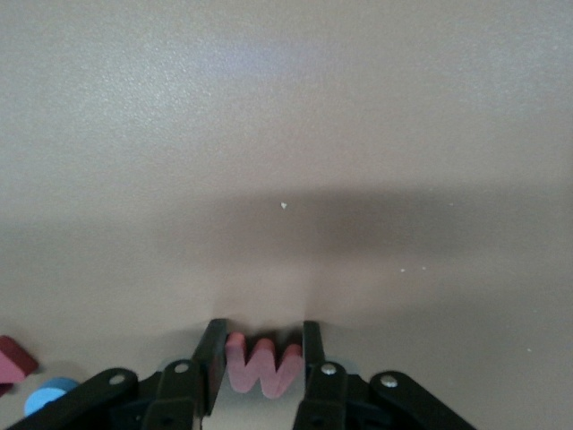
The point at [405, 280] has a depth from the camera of 153 millimeters.
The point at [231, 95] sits 139 millimeters from the camera.
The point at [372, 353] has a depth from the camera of 159 millimeters.
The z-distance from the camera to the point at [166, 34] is 135 millimeters.
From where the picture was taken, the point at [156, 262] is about 151 millimeters away.
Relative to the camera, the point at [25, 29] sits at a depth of 134 millimeters.
